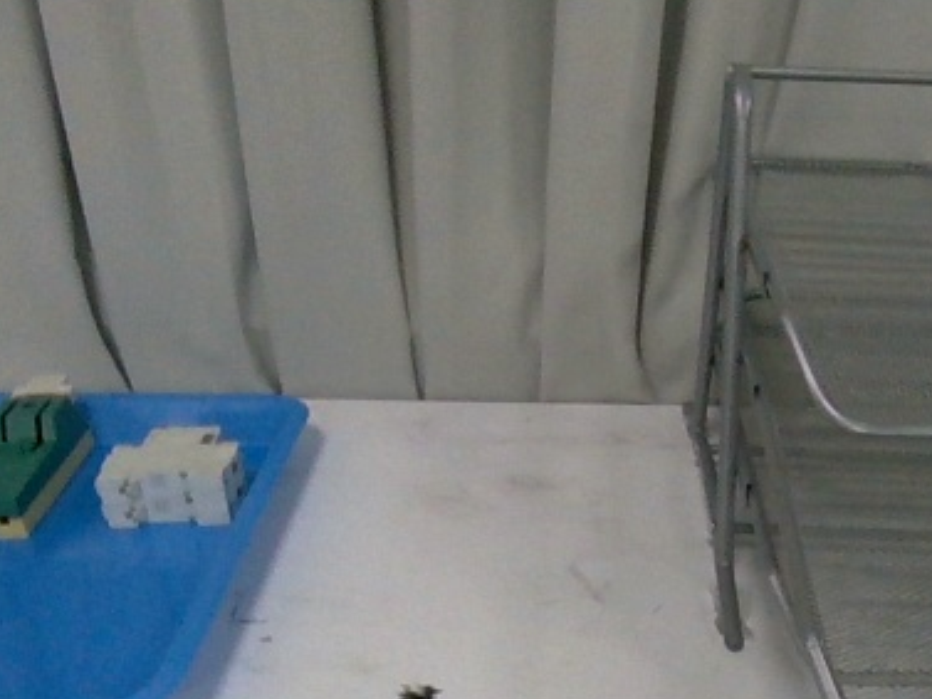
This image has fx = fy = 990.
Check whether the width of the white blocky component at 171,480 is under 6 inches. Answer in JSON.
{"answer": true}
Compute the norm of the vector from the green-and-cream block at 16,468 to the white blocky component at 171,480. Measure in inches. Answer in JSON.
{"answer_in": 4.1}
